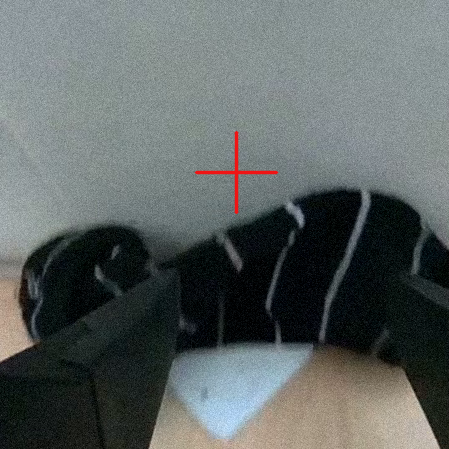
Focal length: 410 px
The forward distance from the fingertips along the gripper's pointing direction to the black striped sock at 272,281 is 0.023 m.
